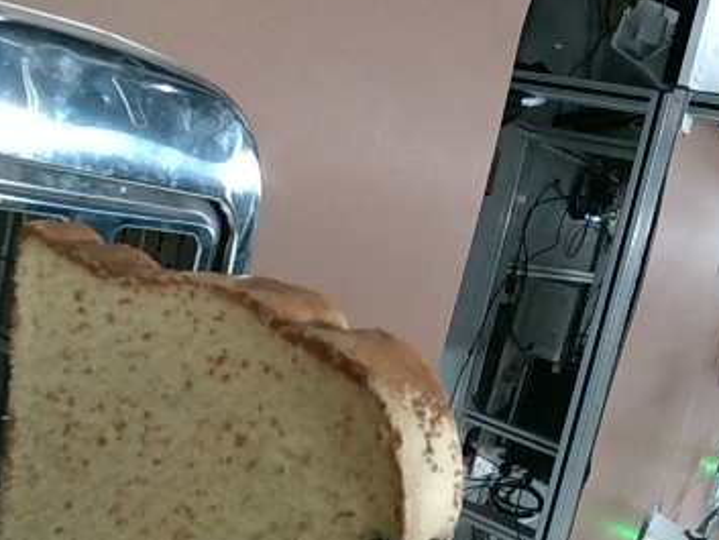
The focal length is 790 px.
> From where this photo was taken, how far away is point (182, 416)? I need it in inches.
7.3 in.
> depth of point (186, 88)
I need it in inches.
10.7 in.
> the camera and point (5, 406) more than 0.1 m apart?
Yes.
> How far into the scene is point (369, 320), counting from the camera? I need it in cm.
70.8 cm.
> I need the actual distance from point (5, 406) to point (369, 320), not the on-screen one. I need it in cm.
45.8 cm.
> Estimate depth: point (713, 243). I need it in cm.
169.9 cm.
